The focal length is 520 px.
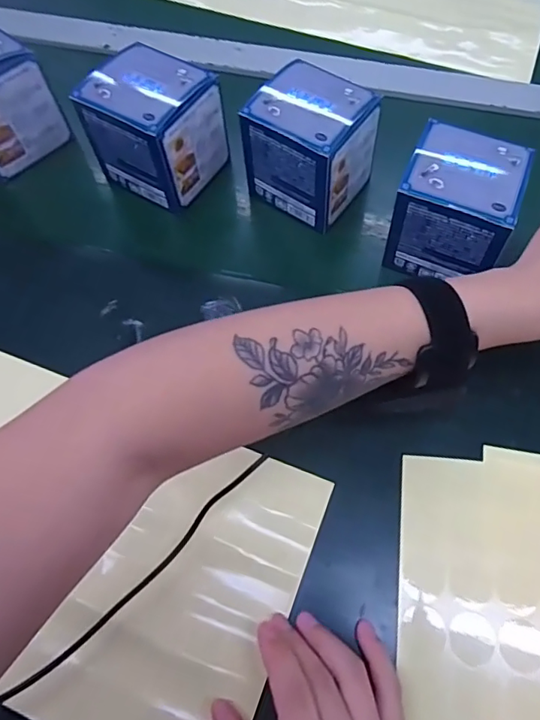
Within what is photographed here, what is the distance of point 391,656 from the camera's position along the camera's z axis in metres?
0.310

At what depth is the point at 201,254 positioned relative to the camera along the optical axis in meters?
0.526

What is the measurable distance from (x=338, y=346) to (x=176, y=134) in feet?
0.805

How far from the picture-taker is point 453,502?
0.340 metres

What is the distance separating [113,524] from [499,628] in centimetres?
22.3

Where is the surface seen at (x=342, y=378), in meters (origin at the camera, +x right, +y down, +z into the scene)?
(0.035, 0.007, 0.245)

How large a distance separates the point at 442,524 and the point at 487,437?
6.7 centimetres

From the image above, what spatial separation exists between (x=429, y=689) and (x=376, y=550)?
0.072 meters

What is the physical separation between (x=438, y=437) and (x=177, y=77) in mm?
333

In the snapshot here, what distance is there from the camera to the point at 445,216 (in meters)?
0.338

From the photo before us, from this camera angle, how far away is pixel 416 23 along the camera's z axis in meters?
0.530

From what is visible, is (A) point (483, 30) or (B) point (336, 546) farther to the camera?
(A) point (483, 30)

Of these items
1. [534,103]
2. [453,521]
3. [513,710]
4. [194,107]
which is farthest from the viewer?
[534,103]

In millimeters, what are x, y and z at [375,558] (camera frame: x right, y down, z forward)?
(66, 117, 330)

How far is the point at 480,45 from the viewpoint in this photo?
1.681ft

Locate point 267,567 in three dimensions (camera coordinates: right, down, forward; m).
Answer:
(0.001, 0.123, 0.343)

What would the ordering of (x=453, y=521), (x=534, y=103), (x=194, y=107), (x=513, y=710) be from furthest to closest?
1. (x=534, y=103)
2. (x=194, y=107)
3. (x=453, y=521)
4. (x=513, y=710)

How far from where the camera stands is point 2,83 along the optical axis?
41.5cm

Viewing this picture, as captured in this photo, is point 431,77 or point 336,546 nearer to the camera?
point 336,546

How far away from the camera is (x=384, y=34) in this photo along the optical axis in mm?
526

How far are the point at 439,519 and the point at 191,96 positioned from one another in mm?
348

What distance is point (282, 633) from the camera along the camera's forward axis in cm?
29.8

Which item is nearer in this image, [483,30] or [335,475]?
[335,475]
